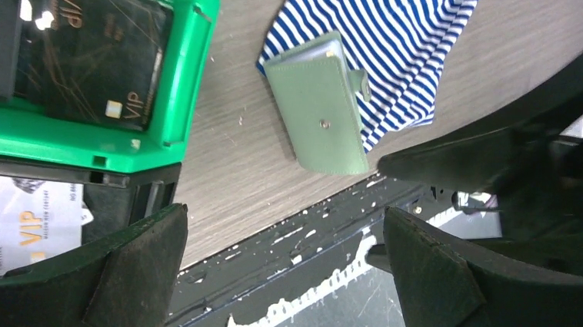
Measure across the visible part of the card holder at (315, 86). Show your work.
True size ≈ 11.9 cm
Opposite edges: (305, 43), (352, 173)
Size in the image = √((352 − 305)² + (173 − 43)²) = 138 px
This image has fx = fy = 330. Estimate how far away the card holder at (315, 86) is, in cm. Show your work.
Distance = focal length × true size / size in the image = 330 × 11.9 / 138 = 28.5 cm
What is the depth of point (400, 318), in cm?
49.4
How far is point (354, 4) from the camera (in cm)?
30.2
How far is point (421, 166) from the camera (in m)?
0.20
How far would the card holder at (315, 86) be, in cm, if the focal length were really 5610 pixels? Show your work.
Distance = focal length × true size / size in the image = 5610 × 11.9 / 138 = 483.8 cm
